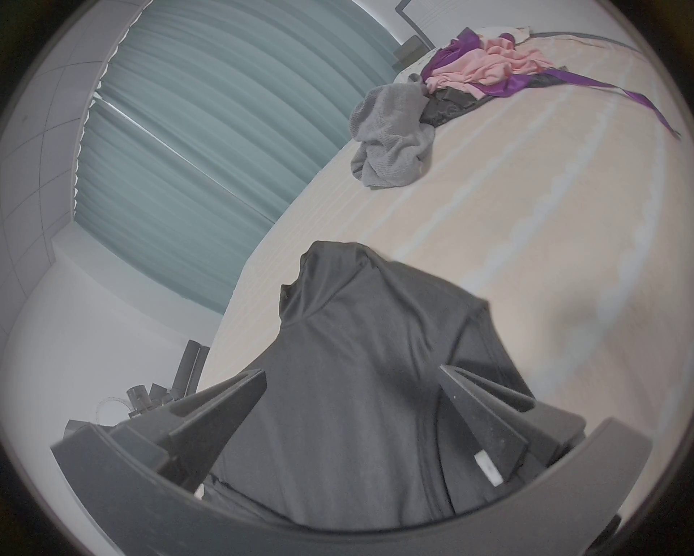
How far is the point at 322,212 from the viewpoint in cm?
47.4

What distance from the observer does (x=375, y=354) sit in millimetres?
141

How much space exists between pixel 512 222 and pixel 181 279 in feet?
8.906

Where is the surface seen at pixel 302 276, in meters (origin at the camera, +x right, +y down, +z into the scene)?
(-0.075, -0.005, 0.314)

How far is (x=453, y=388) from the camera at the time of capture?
71 mm

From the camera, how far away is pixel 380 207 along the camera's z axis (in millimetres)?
262

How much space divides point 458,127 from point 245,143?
1512mm

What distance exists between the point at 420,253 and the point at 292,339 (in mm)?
195

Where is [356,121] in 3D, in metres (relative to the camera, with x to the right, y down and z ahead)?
(0.017, -0.269, 0.264)

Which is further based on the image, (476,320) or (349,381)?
(349,381)

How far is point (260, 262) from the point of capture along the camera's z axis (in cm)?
88.3

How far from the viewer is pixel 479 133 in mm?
183

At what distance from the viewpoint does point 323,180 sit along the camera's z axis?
77.9cm

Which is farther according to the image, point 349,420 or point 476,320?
point 349,420

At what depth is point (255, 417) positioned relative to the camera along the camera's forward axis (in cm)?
22.0

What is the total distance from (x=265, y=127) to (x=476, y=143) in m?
1.496

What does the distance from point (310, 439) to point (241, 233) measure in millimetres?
1823

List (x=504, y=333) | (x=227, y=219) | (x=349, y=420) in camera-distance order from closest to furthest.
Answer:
(x=504, y=333) → (x=349, y=420) → (x=227, y=219)

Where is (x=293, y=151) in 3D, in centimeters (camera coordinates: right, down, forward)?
(-40.2, -95.1, 121.6)

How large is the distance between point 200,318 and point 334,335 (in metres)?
2.682

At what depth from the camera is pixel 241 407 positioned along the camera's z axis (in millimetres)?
65

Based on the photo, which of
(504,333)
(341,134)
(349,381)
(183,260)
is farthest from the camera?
(183,260)

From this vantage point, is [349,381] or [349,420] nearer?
[349,420]
